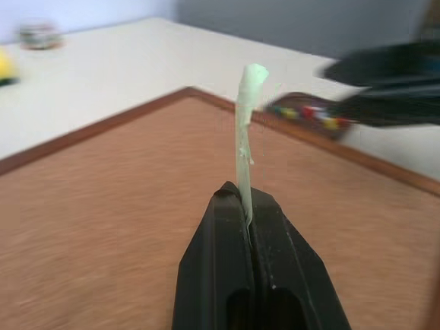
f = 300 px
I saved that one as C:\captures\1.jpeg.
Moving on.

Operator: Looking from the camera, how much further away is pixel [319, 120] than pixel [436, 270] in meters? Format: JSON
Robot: {"estimate_m": 0.147}
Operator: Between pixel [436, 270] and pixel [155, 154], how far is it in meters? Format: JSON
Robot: {"estimate_m": 0.203}
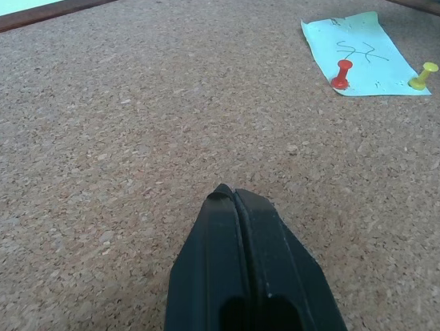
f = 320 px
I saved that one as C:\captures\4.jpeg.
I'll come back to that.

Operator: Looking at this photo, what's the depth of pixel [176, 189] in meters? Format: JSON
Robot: {"estimate_m": 0.112}
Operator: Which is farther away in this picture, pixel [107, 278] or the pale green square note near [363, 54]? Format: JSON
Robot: {"estimate": "pale green square note near [363, 54]"}
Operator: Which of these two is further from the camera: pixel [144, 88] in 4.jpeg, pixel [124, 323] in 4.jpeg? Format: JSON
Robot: {"estimate": "pixel [144, 88] in 4.jpeg"}
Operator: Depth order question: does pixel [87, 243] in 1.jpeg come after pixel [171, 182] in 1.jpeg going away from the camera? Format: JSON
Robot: {"estimate": false}
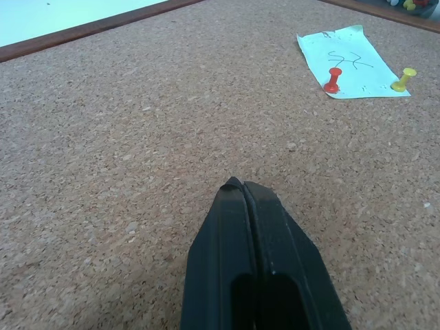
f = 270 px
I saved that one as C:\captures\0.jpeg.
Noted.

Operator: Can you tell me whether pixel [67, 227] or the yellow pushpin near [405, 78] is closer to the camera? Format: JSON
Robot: {"estimate": "pixel [67, 227]"}
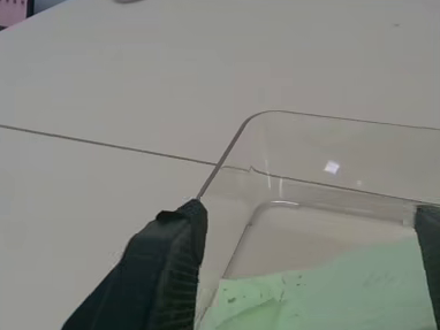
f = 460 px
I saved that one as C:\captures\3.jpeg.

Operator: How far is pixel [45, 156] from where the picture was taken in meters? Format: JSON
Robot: {"estimate_m": 0.327}
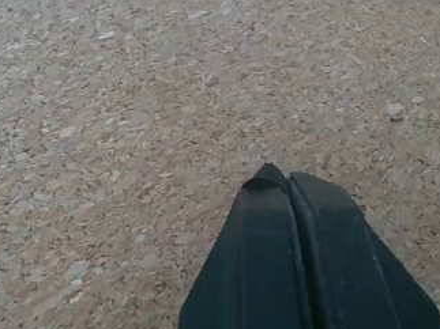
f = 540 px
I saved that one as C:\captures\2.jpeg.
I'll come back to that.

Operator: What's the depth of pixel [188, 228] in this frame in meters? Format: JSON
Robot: {"estimate_m": 0.105}
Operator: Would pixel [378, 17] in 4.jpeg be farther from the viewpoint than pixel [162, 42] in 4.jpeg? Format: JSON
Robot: {"estimate": true}
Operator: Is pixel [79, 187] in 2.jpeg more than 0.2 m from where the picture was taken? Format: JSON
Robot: {"estimate": false}
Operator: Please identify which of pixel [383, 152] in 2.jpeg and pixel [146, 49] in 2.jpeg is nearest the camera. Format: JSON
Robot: {"estimate": "pixel [383, 152] in 2.jpeg"}
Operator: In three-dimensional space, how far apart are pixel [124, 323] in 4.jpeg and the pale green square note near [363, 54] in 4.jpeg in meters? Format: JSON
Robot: {"estimate_m": 0.189}
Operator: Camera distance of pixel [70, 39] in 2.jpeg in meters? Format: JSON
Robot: {"estimate_m": 0.144}
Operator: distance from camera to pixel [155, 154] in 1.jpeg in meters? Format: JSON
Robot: {"estimate_m": 0.247}
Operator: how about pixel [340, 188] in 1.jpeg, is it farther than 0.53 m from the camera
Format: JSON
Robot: {"estimate": false}
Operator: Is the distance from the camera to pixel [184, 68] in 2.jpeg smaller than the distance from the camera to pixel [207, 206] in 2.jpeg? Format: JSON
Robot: {"estimate": false}
